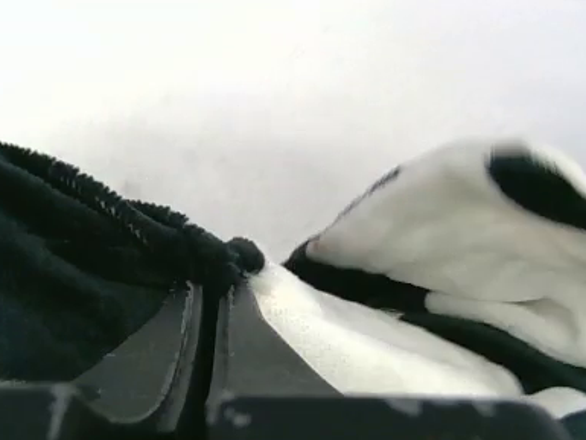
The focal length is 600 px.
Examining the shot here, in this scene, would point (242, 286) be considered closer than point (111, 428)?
No

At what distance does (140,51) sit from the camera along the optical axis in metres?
0.500

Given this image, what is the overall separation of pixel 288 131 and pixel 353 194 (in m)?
0.079

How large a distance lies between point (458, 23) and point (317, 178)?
0.242 metres

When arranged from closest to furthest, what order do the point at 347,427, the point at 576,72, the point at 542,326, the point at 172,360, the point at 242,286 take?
1. the point at 347,427
2. the point at 172,360
3. the point at 242,286
4. the point at 542,326
5. the point at 576,72

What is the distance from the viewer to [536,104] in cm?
62.4

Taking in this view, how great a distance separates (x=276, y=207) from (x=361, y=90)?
0.146 m

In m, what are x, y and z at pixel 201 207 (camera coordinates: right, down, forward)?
(-0.075, -0.010, 0.482)

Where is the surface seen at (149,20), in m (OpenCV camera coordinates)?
(-0.125, -0.174, 0.511)

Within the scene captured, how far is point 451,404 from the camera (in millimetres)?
34

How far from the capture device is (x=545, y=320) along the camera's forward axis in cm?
22.3

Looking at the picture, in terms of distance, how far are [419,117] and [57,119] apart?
0.326 metres

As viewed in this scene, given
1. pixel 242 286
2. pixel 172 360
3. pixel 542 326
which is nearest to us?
pixel 172 360

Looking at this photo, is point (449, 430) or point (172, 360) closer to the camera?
point (449, 430)

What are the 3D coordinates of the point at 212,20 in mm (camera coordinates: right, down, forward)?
(-73, -179, 530)

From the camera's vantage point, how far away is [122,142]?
1.557ft

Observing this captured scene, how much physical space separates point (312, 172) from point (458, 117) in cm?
16.7

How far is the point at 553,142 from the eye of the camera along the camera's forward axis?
2.029 feet

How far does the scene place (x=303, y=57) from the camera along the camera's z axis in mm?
550

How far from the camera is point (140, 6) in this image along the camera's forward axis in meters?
0.511

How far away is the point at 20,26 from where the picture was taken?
0.472 metres

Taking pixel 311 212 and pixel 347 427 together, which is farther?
pixel 311 212

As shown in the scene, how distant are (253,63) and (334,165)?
0.381 ft
